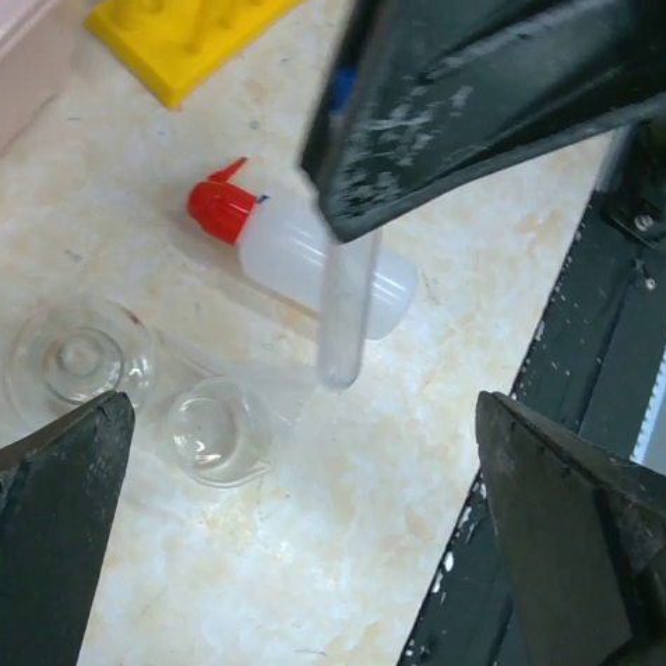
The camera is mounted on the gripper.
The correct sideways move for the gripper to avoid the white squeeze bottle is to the right.
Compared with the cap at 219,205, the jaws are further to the right in the image.
